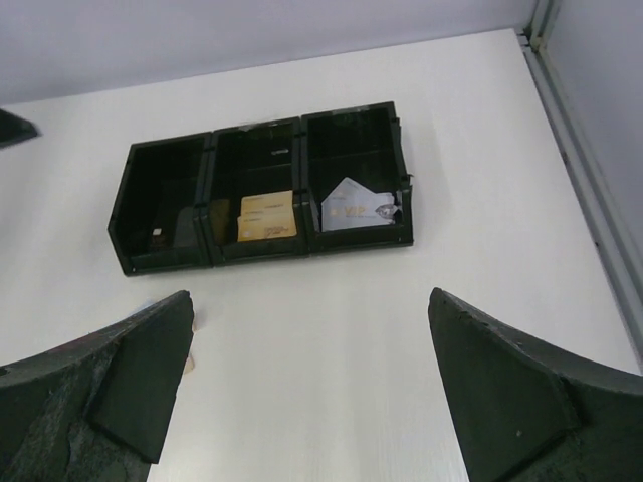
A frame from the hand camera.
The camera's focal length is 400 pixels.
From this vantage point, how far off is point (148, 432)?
It's roughly 10.7 cm from the lens.

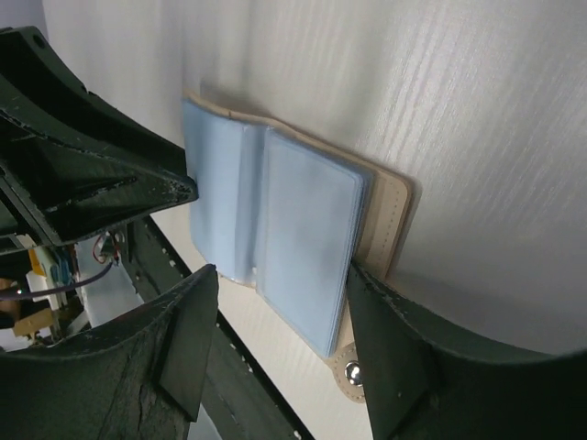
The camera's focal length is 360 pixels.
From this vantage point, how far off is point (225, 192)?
It's roughly 19.4 cm from the lens.

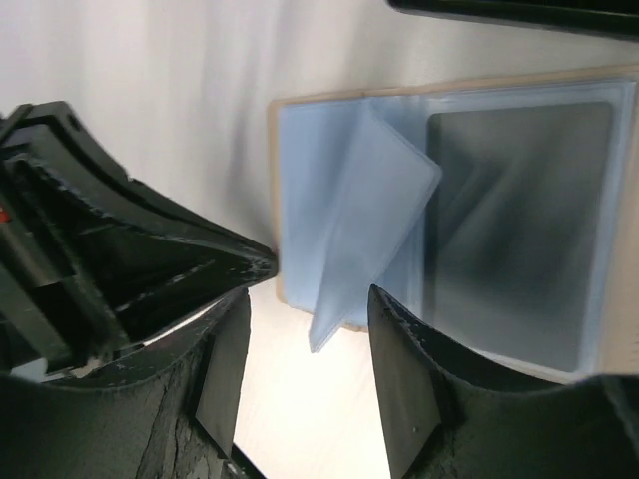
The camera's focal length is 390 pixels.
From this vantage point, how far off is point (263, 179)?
It's roughly 20.6 cm from the lens.

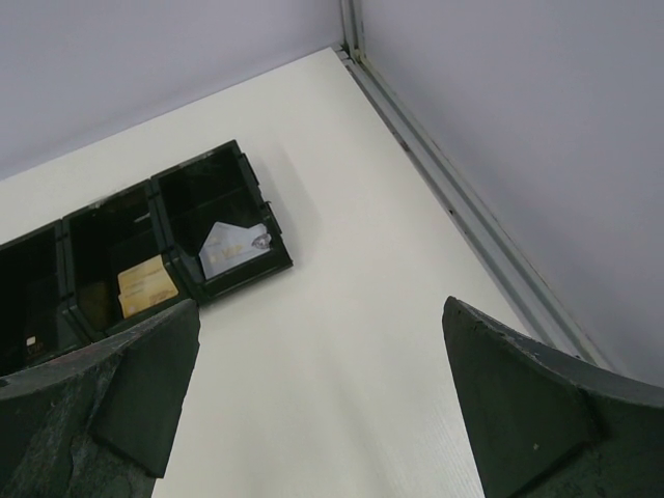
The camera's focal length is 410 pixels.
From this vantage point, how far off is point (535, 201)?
It's roughly 43.6 cm from the lens.

